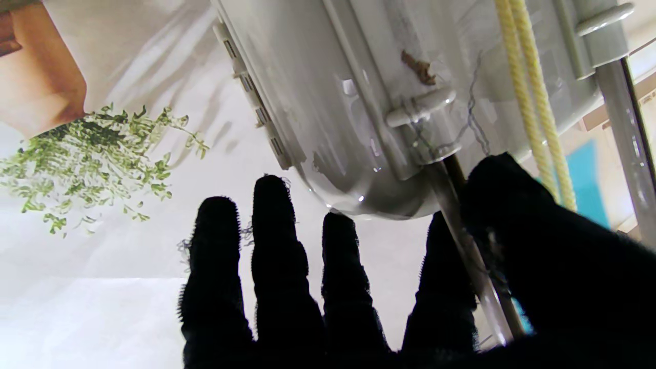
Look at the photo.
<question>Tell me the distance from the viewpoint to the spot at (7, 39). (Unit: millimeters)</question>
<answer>In this image, the depth of the spot at (7, 39) is roughly 261mm.</answer>
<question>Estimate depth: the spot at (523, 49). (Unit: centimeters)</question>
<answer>The spot at (523, 49) sits 10.3cm from the camera.</answer>
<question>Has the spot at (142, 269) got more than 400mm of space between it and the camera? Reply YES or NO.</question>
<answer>NO</answer>
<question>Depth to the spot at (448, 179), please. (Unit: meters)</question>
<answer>The camera sees the spot at (448, 179) at a depth of 0.091m.</answer>
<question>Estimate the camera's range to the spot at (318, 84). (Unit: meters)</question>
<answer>The z-distance from the camera to the spot at (318, 84) is 0.091m.</answer>
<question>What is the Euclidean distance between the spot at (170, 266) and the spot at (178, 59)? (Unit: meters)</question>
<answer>A straight line from the spot at (170, 266) to the spot at (178, 59) would be 0.221m long.</answer>
